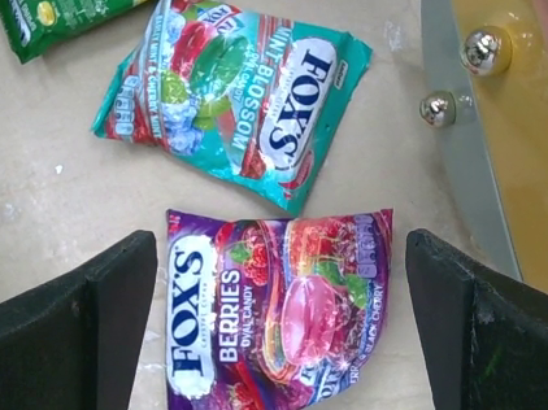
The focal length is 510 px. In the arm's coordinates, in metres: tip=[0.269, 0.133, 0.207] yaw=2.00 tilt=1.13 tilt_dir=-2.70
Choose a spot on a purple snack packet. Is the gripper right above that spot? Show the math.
Purple snack packet: at (279, 301)
Going straight down, the gripper lands at: (291, 274)
Error right in the picture ≈ -0.008 m
Error up in the picture ≈ -0.015 m
Picture right, in the arm's axes = (cos(yaw), sin(yaw)) = (cos(2.00), sin(2.00)) = (-0.416, 0.909)
Picture up, in the arm's axes = (-sin(yaw), cos(yaw)) = (-0.909, -0.416)
Move = error right × picture right + error up × picture up = -0.008 × (-0.416, 0.909) + (-0.015) × (-0.909, -0.416) = (0.017, -0.001) m
New position = tip + move = (0.269, 0.133) + (0.017, -0.001) = (0.286, 0.132) m
Length of the move = √(0.017² + (-0.001)²) = 0.017 m
Lined up (within 0.02 m)? 0.017 < 0.02, so yes
